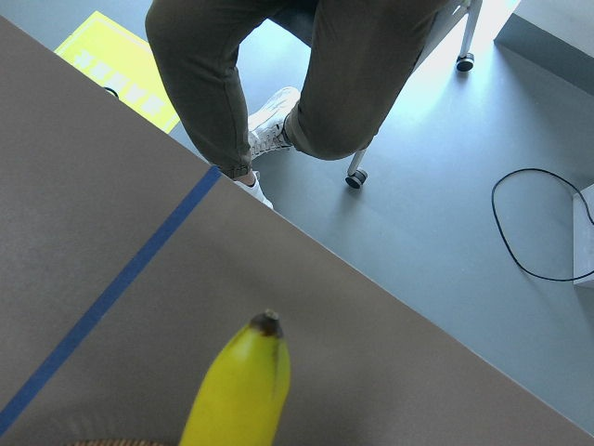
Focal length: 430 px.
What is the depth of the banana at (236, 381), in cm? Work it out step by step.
Physical size ≈ 3.7 cm
Edge pixels: (207, 372), (285, 398)
Size in pixels = √((285 - 207)² + (398 - 372)²) = 82 px
Distance = focal length × physical size / size in pixels = 430 × 3.7 / 82 = 19.4 cm
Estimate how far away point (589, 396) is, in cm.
107.3
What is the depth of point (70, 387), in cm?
26.0
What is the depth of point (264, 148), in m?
1.154
